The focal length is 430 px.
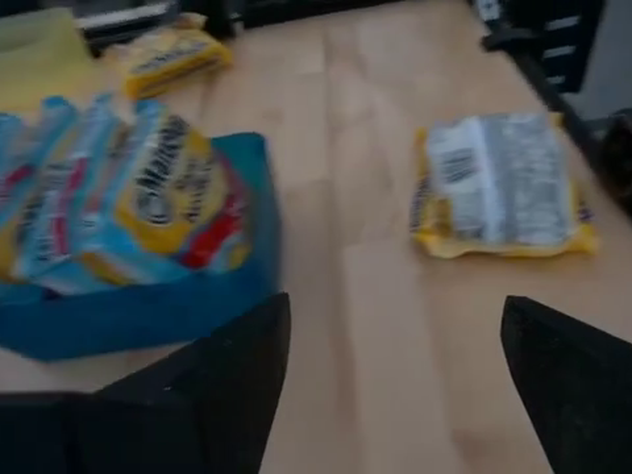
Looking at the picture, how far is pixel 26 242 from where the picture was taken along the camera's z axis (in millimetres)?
217

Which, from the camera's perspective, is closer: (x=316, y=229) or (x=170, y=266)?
(x=170, y=266)

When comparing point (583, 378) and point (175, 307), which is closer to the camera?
point (583, 378)

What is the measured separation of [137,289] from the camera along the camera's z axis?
0.225 metres

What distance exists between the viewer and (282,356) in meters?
0.101

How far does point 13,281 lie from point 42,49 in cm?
42.8

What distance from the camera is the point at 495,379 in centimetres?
22.5

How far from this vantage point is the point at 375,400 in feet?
0.763

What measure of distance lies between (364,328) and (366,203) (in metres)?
0.108

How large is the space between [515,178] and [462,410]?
147mm

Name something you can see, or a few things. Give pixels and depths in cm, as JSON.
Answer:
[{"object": "yellow packet", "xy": [503, 186], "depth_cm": 26.3}]

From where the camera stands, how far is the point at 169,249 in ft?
0.700

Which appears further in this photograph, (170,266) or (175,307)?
(175,307)

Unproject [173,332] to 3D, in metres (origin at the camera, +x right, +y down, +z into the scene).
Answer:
(-0.085, 0.057, 0.265)

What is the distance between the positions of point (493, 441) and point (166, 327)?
192 millimetres

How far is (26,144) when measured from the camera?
0.884 feet

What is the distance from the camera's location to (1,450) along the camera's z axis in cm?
3.7

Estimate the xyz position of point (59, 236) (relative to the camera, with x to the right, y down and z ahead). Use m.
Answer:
(-0.118, 0.000, 0.211)
